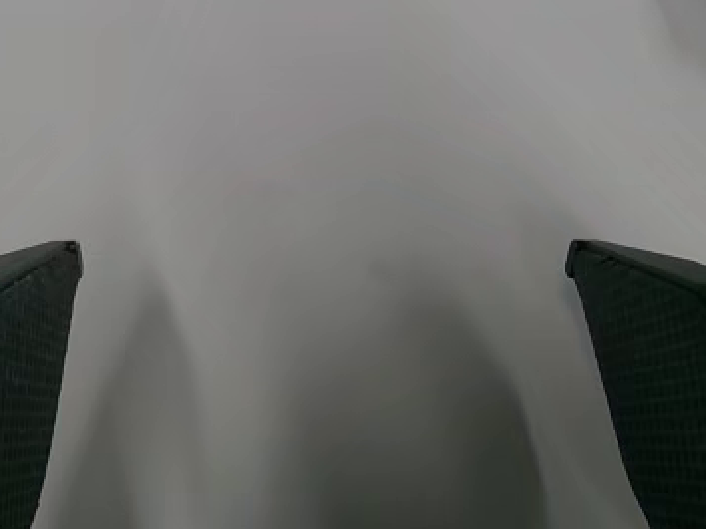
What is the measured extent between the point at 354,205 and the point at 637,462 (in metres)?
0.07

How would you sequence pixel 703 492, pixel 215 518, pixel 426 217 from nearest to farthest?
pixel 703 492 → pixel 215 518 → pixel 426 217

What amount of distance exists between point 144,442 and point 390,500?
0.04 m

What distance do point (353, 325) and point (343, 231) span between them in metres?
0.02

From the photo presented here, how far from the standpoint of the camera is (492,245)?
0.14m

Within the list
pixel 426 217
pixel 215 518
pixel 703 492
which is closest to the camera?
pixel 703 492

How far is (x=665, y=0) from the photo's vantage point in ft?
0.59

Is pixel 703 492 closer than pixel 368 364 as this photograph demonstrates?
Yes

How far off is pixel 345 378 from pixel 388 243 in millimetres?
27

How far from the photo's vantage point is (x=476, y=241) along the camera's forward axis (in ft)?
0.45

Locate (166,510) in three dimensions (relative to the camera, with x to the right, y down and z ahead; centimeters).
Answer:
(-2.7, 3.5, 11.2)

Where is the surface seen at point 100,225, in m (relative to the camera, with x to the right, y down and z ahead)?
(-0.048, -0.007, 0.145)

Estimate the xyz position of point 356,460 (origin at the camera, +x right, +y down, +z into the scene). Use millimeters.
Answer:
(0, 28, 117)

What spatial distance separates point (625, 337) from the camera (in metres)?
0.10

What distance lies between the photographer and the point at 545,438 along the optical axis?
0.386ft

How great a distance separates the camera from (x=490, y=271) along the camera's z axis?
0.440ft

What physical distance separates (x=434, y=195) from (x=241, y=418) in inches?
2.12

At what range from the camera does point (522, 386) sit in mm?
122

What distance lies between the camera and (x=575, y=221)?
0.14 metres

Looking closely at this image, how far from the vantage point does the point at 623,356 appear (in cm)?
9.6

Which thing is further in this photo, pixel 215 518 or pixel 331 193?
pixel 331 193

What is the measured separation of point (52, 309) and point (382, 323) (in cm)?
5.6
